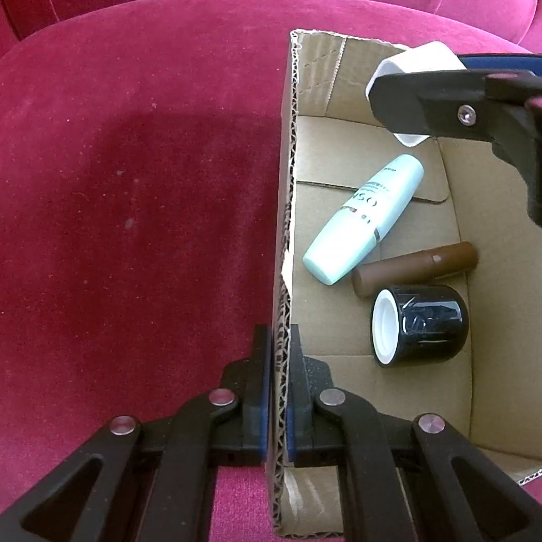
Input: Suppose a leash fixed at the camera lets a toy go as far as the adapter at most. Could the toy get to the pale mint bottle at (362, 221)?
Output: no
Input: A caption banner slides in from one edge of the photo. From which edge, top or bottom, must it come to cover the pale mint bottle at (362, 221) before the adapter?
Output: bottom
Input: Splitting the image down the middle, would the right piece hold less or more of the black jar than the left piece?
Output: more
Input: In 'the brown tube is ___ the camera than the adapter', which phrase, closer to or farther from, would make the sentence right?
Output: farther from
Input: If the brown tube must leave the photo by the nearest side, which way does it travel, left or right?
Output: right
